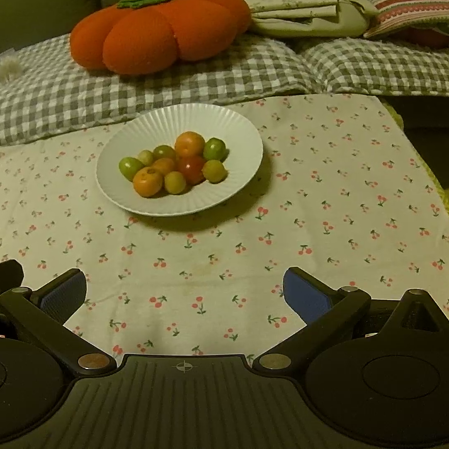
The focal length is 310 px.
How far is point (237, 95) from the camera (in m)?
0.49
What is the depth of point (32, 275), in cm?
34.0
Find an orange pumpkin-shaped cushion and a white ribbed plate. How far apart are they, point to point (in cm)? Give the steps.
Orange pumpkin-shaped cushion: at (142, 34), depth ~ 45.4 cm
White ribbed plate: at (160, 126), depth ~ 45.2 cm
Gap across the image ~ 16.4 cm
Depth gap = 45.4 - 45.2 = 0.2 cm
Straight-line distance = sqrt(gap across the image**2 + depth gap**2) = sqrt(16.4**2 + 0.2**2) = 16.4 cm
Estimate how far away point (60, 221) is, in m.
0.39
